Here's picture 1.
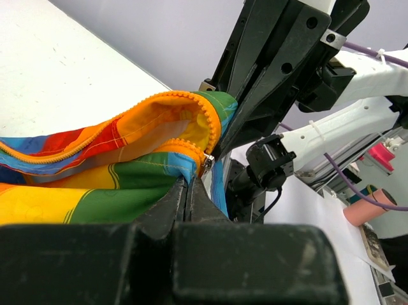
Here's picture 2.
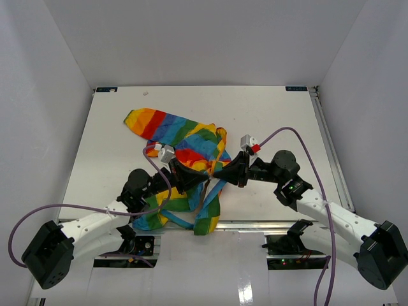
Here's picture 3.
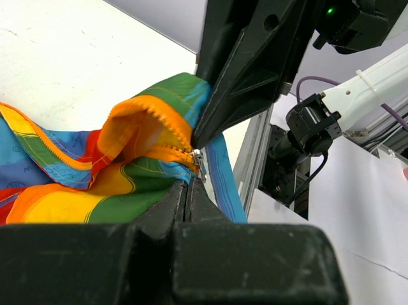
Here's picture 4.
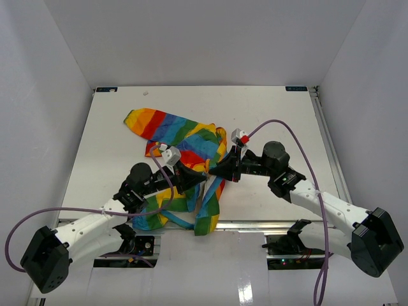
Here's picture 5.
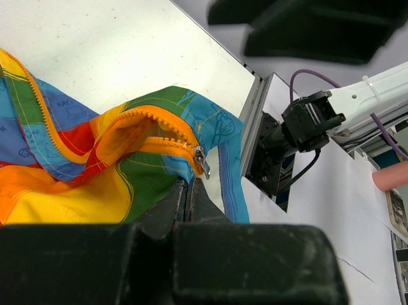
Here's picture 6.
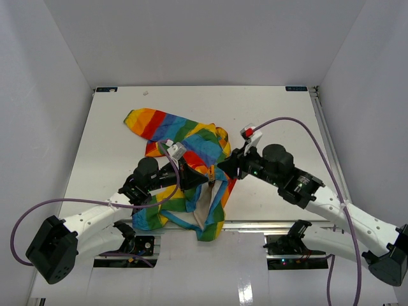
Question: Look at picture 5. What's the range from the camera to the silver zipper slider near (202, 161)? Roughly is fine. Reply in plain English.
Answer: It's 15cm away.

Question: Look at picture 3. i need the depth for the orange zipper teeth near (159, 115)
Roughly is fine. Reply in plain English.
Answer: I'd say 14cm.

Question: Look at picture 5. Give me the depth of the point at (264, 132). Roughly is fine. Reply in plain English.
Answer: The point at (264, 132) sits about 53cm away.

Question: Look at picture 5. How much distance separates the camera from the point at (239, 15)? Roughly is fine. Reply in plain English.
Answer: Roughly 14cm from the viewpoint.

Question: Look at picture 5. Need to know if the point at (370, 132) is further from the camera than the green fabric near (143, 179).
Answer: Yep.

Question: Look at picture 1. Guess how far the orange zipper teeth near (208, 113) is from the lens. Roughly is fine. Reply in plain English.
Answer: I'd say 14cm.

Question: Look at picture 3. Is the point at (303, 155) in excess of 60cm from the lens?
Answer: Nope.

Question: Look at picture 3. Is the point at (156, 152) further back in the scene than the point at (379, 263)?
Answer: Nope.

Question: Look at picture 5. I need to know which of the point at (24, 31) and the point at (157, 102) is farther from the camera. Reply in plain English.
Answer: The point at (24, 31) is the farther one.

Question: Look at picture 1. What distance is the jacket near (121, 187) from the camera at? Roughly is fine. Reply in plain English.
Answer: Approximately 16cm.

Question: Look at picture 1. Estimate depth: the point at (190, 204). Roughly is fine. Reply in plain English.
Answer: Roughly 10cm.

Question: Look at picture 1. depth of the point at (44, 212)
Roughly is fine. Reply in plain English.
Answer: I'd say 16cm.

